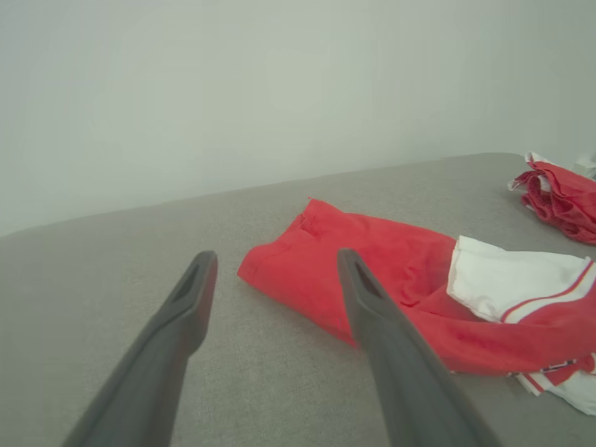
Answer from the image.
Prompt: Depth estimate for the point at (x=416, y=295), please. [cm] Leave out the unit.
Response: 30.4

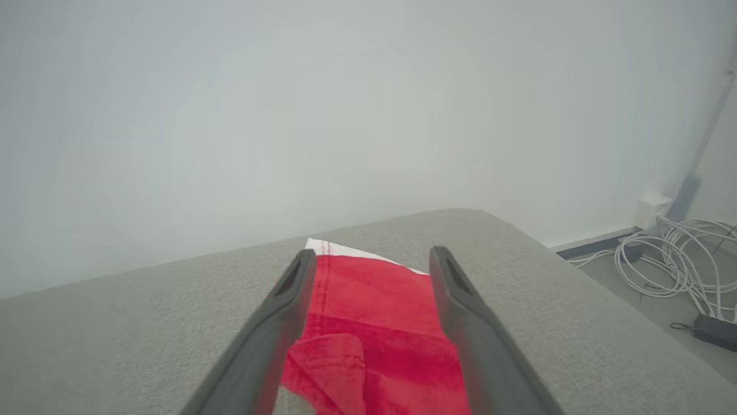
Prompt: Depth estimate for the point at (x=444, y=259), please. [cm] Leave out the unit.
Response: 9.8

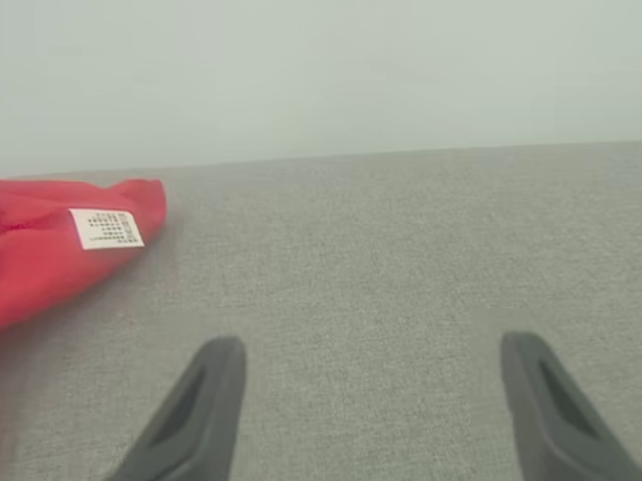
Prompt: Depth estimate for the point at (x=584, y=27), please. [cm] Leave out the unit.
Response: 59.0

